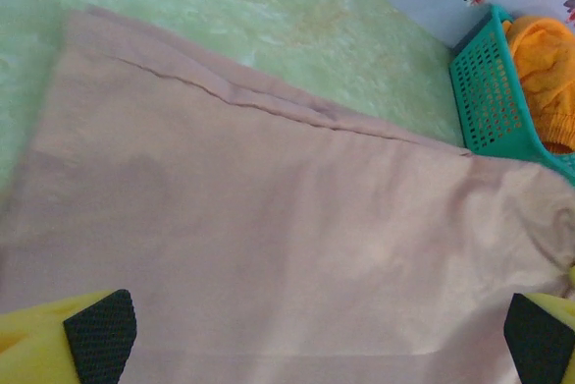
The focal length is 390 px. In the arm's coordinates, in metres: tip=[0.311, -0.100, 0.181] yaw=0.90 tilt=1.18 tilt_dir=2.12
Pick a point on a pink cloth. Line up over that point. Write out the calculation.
Pink cloth: pixel (295, 227)
Spot straight below the gripper: (123, 342)
Gap right in the image: about 0.108 m
Gap up in the image: about 0.095 m
Image right, in the arm's axes = (cos(yaw), sin(yaw)) = (cos(0.90), sin(0.90)) = (0.622, 0.783)
Image up, in the arm's axes = (-sin(yaw), cos(yaw)) = (-0.783, 0.622)
Move = gap right * image right + gap up * image up = 0.108 * (0.622, 0.783) + 0.095 * (-0.783, 0.622) = (-0.007, 0.144) m
Goal = tip + move = (0.311, -0.100) + (-0.007, 0.144) = (0.304, 0.044) m
Distance to move = sqrt((-0.007)^2 + 0.144^2) = 0.144 m
Lined up before the move (within 0.02 m)? 0.144 >= 0.02, so no
